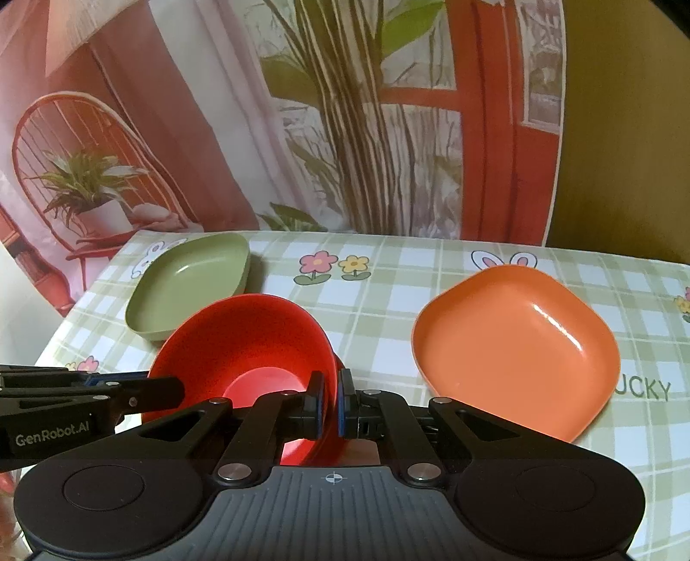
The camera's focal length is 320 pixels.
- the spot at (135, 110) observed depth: 314 millimetres
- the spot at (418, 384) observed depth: 226 millimetres
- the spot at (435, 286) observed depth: 291 millimetres
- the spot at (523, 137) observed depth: 248 millimetres
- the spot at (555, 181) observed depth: 266 millimetres
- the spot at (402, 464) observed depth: 58 millimetres
